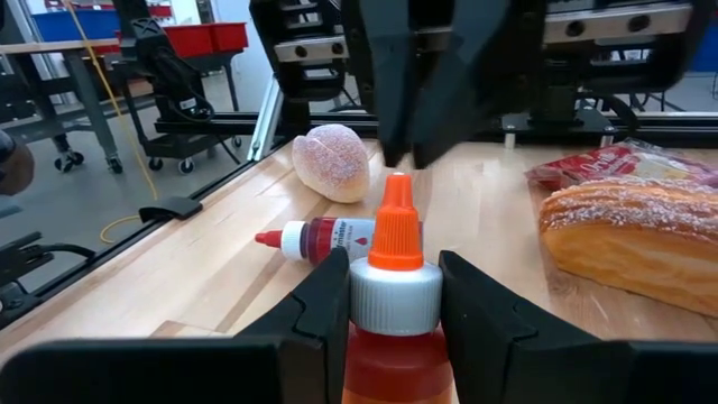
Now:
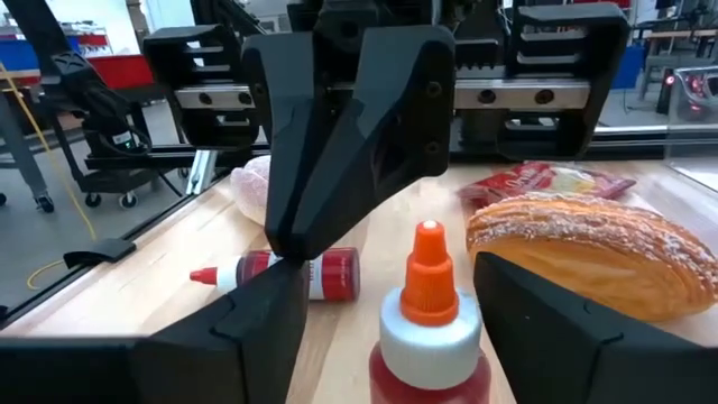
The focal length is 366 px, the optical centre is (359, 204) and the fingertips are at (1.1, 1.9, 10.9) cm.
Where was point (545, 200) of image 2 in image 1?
[638, 185]
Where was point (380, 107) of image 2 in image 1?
[478, 37]
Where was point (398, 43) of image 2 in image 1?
out of view
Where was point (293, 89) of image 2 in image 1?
[391, 28]
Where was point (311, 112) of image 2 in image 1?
[408, 49]
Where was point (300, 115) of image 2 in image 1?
[399, 50]
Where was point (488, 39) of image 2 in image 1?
out of view
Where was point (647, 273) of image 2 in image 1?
out of view
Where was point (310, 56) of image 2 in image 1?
[404, 0]
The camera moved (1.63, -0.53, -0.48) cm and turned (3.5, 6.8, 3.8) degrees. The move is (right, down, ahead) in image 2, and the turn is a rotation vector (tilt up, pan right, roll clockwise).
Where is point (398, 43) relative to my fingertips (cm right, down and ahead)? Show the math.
In image 1: out of view, so can't triangulate
Estimated depth ≈ 11.7 cm
Right of the camera = (x − centre x) × depth ÷ focal length = (398 − 359) × 11.7 ÷ 366 = 1.2 cm
Down from the camera = (y − centre y) × depth ÷ focal length = (43 − 204) × 11.7 ÷ 366 = -5.1 cm
Offset = (right, down, depth) − fingertips = (1.2, -5.1, 11.7) − (1.1, 1.9, 10.9) = (0.1, -7.0, 0.8) cm
Would the fingertips close on that exact spot? no
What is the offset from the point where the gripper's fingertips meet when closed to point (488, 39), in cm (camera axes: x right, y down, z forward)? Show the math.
In image 1: out of view, so can't triangulate
Estimated depth ≈ 13.7 cm
Right of the camera = (x − centre x) × depth ÷ focal length = (488 − 359) × 13.7 ÷ 366 = 4.8 cm
Down from the camera = (y − centre y) × depth ÷ focal length = (39 − 204) × 13.7 ÷ 366 = -6.2 cm
Offset = (right, down, depth) − fingertips = (4.8, -6.2, 13.7) − (1.1, 1.9, 10.9) = (3.7, -8.1, 2.8) cm
Would the fingertips close on that exact spot? no
